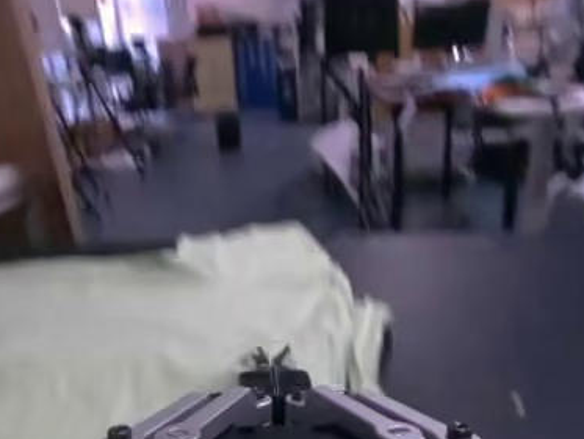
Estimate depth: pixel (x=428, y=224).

roughly 2.883 meters

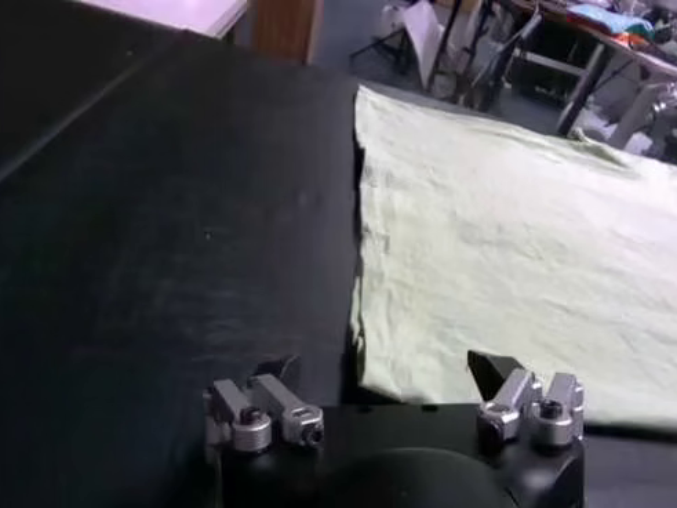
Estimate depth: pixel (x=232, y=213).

roughly 0.321 meters

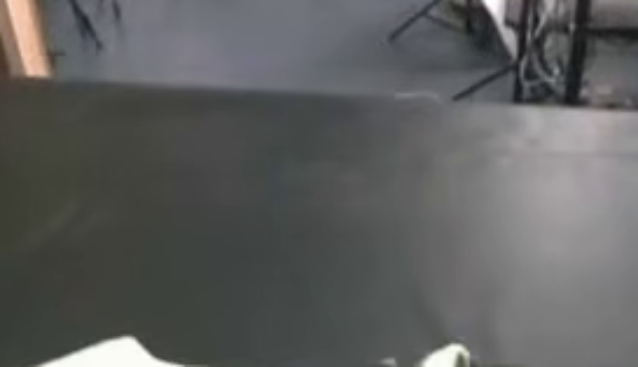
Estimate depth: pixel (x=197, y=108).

roughly 0.485 meters

